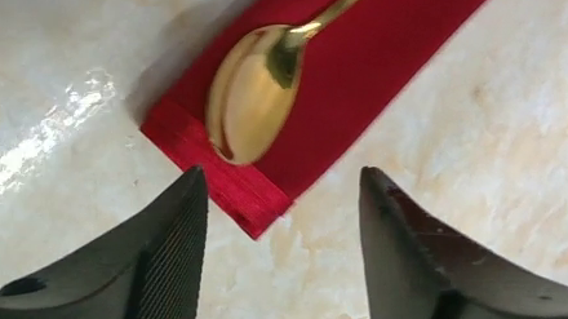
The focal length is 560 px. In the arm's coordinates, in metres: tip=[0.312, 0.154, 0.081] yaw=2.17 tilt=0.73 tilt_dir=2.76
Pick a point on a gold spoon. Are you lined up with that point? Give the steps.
Gold spoon: at (253, 89)
Spot straight below the gripper: (192, 109)
Gap right in the image ≈ 0.020 m
Gap up in the image ≈ 0.004 m
Image right, in the arm's axes = (cos(yaw), sin(yaw)) = (cos(2.17), sin(2.17)) = (-0.564, 0.826)
Image up, in the arm's axes = (-sin(yaw), cos(yaw)) = (-0.826, -0.564)
Move = gap right × image right + gap up × image up = 0.020 × (-0.564, 0.826) + 0.004 × (-0.826, -0.564) = (-0.015, 0.014) m
Goal = tip + move = (0.312, 0.154) + (-0.015, 0.014) = (0.297, 0.168) m
Distance to move = √((-0.015)² + 0.014²) = 0.021 m
Lined up (within 0.02 m)? 0.021 ≥ 0.02, so no
